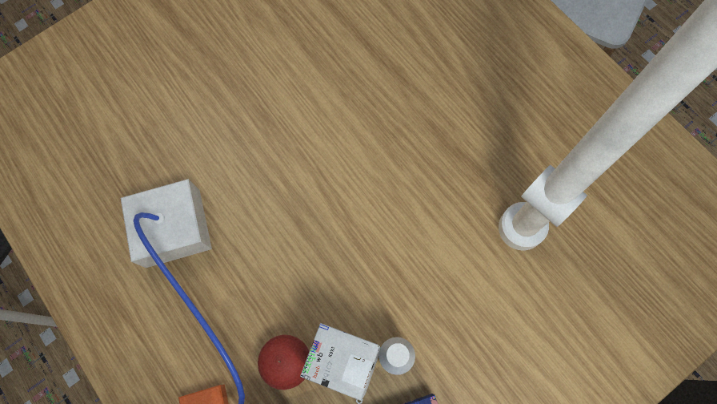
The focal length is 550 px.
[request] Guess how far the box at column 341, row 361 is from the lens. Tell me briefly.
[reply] About 27.0 inches.
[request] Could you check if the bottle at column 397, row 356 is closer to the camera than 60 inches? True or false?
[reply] True
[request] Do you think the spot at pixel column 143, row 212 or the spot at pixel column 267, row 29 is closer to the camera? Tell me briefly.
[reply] The spot at pixel column 143, row 212, it seems.
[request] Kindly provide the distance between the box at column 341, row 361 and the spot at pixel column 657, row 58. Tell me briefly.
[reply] Best guess: 18.7 inches.
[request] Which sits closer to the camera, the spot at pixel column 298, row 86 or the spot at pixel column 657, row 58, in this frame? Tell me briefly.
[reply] Should be the spot at pixel column 657, row 58.
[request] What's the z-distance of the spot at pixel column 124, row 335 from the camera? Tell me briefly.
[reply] About 35.6 inches.
